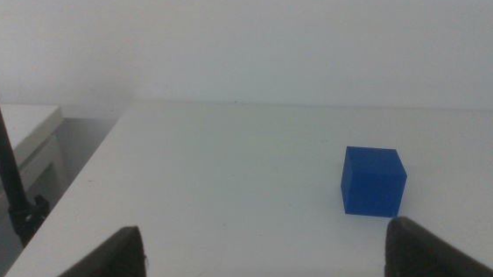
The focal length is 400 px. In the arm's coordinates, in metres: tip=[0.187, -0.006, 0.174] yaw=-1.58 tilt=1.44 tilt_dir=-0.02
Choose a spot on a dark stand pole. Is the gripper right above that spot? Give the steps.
Dark stand pole: pixel (29, 214)
Going straight down, the gripper lands: below the picture
Offset right in the picture ≈ -0.233 m
Offset up in the picture ≈ 0.250 m
Picture right, in the arm's axes = (cos(yaw), sin(yaw)) = (cos(-1.58), sin(-1.58)) = (-0.009, -1.000)
Picture up, in the arm's axes = (-sin(yaw), cos(yaw)) = (1.000, -0.009)
Move = offset right × picture right + offset up × picture up = -0.233 × (-0.009, -1.000) + 0.250 × (1.000, -0.009) = (0.252, 0.231) m
Target = tip + move = (0.187, -0.006) + (0.252, 0.231) = (0.439, 0.225) m
Distance to move = √(0.252² + 0.231²) = 0.342 m
Lined up (within 0.02 m)? 0.342 ≥ 0.02, so no
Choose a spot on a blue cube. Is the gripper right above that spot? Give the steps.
Blue cube: pixel (375, 175)
Going straight down, the gripper lands: below the picture
Offset right in the picture ≈ 0.112 m
Offset up in the picture ≈ 0.217 m
Picture right, in the arm's axes = (cos(yaw), sin(yaw)) = (cos(-1.58), sin(-1.58)) = (-0.009, -1.000)
Picture up, in the arm's axes = (-sin(yaw), cos(yaw)) = (1.000, -0.009)
Move = offset right × picture right + offset up × picture up = 0.112 × (-0.009, -1.000) + 0.217 × (1.000, -0.009) = (0.216, -0.114) m
Target = tip + move = (0.187, -0.006) + (0.216, -0.114) = (0.403, -0.120) m
Distance to move = √(0.216² + (-0.114)²) = 0.244 m
Lined up (within 0.02 m)? 0.244 ≥ 0.02, so no
